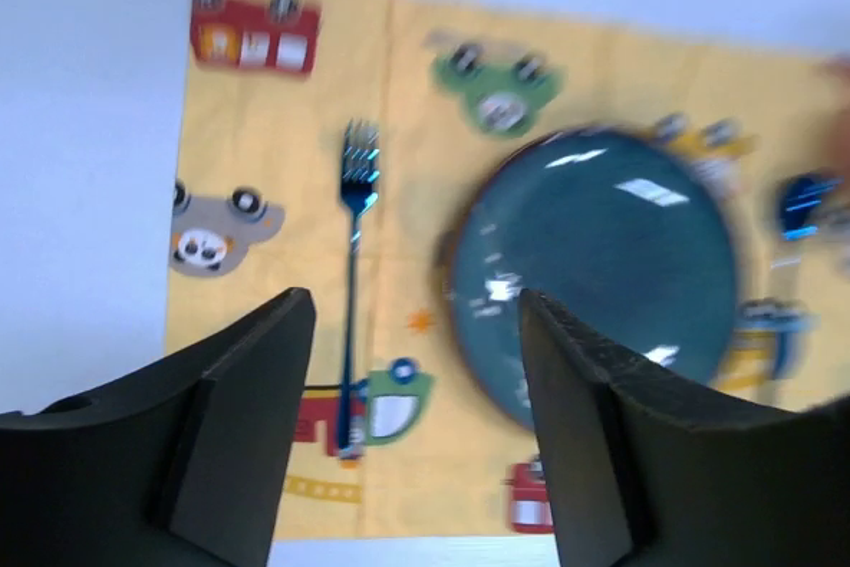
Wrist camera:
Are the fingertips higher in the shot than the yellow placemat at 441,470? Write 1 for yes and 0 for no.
1.
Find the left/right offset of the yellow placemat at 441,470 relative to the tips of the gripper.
1.0cm right to line up with the yellow placemat at 441,470.
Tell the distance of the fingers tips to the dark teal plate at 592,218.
Close to 26.9cm.
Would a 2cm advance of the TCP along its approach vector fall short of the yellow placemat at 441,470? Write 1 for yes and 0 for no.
1
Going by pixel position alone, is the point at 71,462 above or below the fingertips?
The point at 71,462 appears below the fingertips in the photo.
